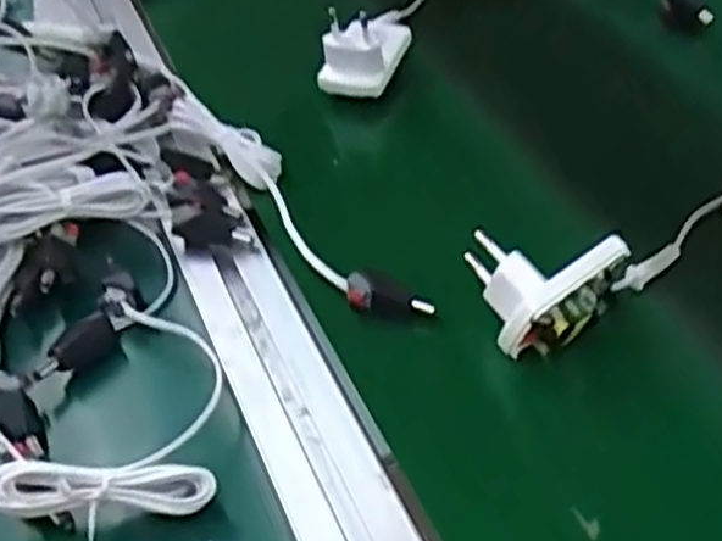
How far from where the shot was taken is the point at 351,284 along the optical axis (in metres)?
0.41

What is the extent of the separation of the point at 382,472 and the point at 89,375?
0.14 metres

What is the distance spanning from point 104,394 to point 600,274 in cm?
22.1

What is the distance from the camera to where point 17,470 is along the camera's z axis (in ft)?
1.07

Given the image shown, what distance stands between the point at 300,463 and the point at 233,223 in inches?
5.62

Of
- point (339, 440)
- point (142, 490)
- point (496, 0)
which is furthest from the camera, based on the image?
point (496, 0)

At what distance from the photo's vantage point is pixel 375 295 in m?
0.41

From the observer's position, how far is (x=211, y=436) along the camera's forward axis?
1.161 feet

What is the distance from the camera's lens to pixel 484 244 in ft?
1.27

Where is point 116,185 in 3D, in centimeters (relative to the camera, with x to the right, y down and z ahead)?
(-11.6, -4.0, 44.0)

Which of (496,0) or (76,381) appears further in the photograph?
(496,0)

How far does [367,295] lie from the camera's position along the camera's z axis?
1.334ft

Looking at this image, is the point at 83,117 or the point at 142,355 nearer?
the point at 142,355

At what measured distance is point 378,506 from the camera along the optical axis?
33.8 centimetres

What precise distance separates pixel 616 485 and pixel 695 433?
4.2 centimetres

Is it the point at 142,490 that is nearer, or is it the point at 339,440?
the point at 142,490

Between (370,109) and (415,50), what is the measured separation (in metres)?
0.06

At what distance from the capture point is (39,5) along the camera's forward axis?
0.58 metres

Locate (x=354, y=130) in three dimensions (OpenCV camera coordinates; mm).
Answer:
(-4, -80, 531)

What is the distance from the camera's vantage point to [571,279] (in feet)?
1.22

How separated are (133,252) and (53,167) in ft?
0.18

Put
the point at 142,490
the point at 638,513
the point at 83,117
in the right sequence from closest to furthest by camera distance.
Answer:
the point at 142,490, the point at 638,513, the point at 83,117

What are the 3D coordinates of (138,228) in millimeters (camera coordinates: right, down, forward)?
(-110, -21, 457)
